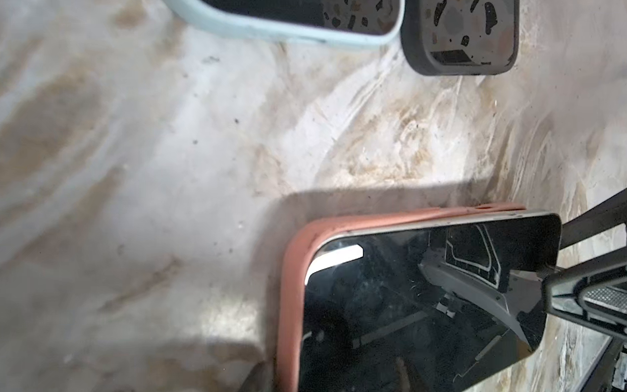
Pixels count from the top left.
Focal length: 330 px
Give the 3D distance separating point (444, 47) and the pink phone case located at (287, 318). I'd say 10.5 cm.
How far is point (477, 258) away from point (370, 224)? Estimated: 6.0 cm.
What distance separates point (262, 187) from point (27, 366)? Best guess: 5.9 cm.
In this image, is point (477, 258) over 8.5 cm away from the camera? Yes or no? Yes
